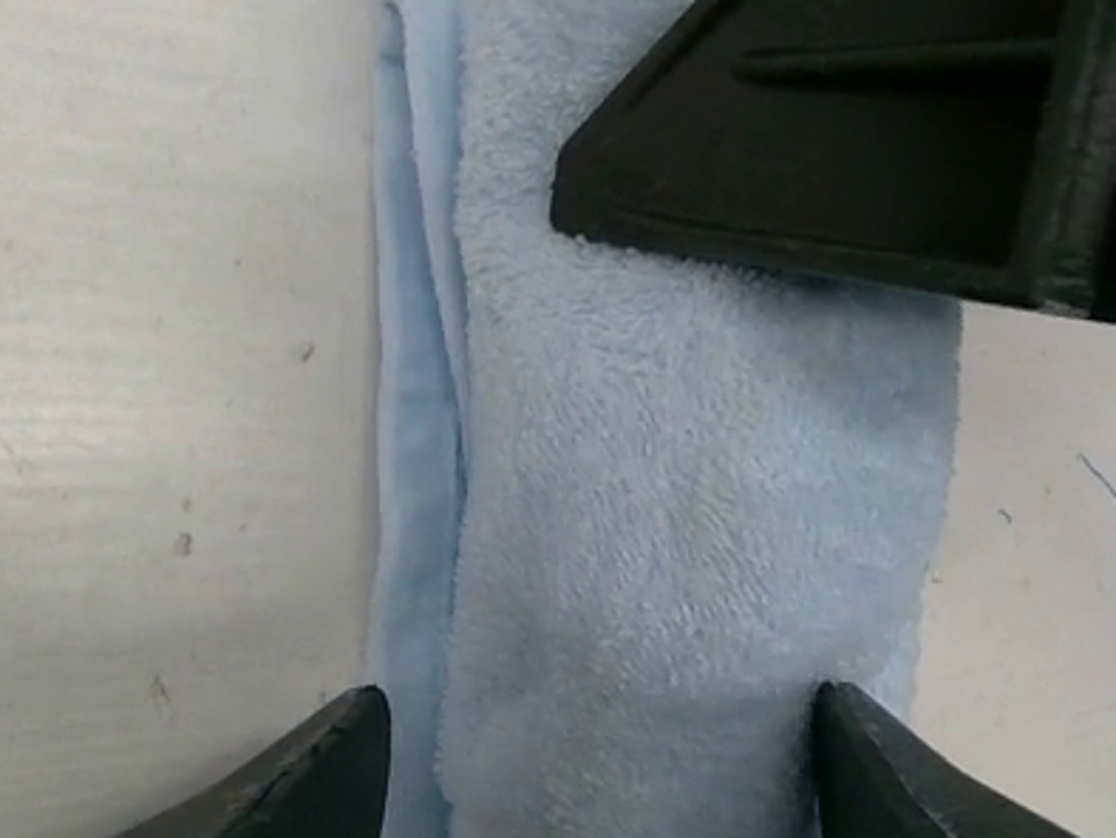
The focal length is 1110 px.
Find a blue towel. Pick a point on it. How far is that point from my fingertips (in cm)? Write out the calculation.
Where the fingertips would meet: at (576, 714), depth ≈ 14.8 cm
Blue towel: at (701, 454), depth ≈ 15.1 cm
Forward = object depth - fingertip depth = 15.1 - 14.8 = 0.3 cm
Right of the fingertips ≈ 1.7 cm
Down from the fingertips ≈ -3.5 cm
Distance = sqrt(forward^2 + right^2 + down^2) = sqrt(0.3^2 + 1.7^2 + (-3.5)^2) = 3.9 cm
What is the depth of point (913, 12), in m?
0.123
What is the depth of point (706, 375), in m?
0.150
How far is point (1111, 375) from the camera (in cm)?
31.1
